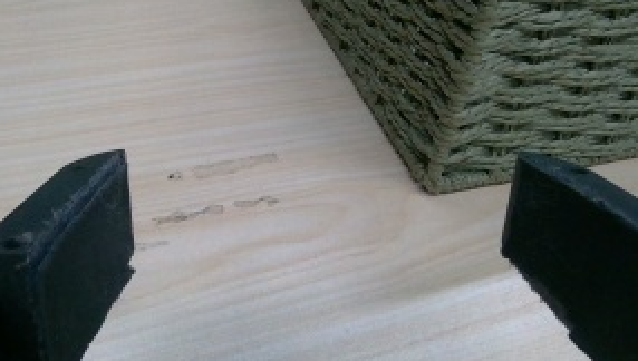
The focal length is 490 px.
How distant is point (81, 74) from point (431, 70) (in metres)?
0.201

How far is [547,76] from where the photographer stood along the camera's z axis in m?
0.194

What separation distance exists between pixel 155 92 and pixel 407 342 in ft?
0.607

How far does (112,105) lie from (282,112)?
93 mm

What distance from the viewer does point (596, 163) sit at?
24.2cm

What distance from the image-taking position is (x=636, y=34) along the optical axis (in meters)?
0.194

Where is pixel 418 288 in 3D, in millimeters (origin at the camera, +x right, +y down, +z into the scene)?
(37, 41, 192)

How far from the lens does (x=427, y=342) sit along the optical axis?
0.178 m

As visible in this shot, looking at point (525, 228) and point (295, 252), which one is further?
point (295, 252)

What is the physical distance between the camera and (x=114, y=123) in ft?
0.804

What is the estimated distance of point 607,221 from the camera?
0.080m

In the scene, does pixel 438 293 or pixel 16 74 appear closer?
pixel 438 293

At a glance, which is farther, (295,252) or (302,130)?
(302,130)

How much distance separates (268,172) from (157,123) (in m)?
0.069

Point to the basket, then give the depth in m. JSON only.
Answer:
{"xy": [563, 47], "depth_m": 0.186}

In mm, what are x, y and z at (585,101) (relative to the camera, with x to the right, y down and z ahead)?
(111, -34, 211)

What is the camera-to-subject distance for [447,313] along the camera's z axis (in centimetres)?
18.6

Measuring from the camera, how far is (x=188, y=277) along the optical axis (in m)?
0.187
